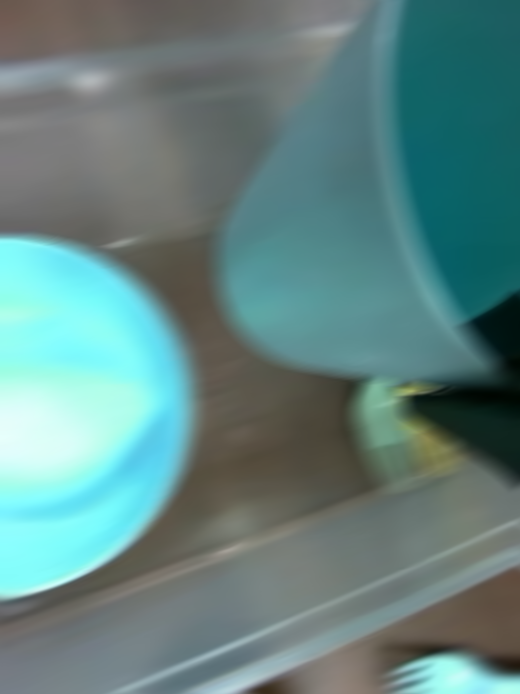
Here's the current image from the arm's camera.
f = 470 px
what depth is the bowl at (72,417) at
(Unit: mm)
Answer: approximately 198 millimeters
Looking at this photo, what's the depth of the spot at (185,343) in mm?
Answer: approximately 233 millimeters
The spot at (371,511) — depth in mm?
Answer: approximately 232 millimeters
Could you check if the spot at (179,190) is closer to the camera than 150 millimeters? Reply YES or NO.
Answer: NO
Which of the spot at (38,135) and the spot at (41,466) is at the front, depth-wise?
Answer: the spot at (41,466)
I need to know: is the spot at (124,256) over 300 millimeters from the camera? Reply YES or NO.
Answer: NO
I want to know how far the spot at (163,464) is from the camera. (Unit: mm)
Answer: approximately 169 millimeters
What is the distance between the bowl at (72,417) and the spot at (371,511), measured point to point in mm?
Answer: approximately 150 millimeters
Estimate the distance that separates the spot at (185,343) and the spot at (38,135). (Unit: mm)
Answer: approximately 129 millimeters
